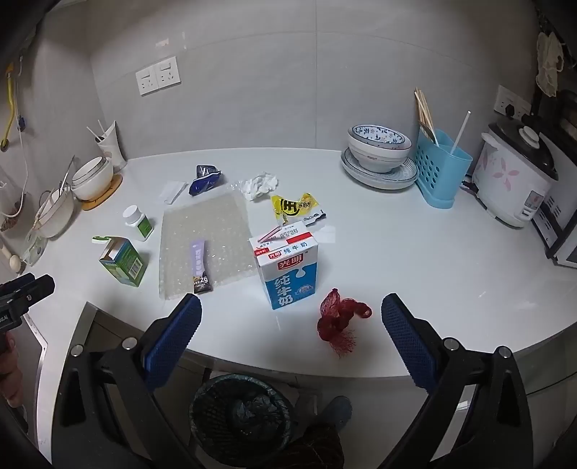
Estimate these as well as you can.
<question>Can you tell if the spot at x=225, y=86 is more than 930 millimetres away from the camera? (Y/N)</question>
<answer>N</answer>
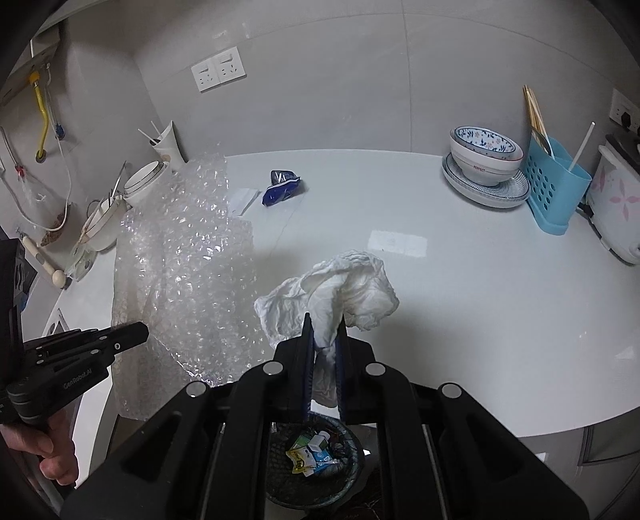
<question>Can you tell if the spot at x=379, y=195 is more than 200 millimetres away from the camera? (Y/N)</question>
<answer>Y</answer>
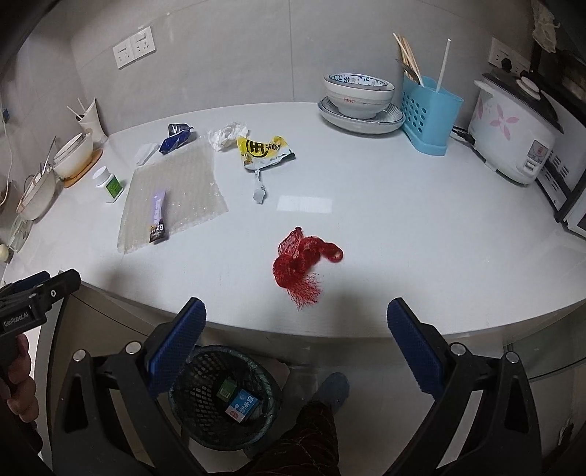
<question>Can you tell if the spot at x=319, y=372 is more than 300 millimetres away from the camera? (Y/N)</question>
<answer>Y</answer>
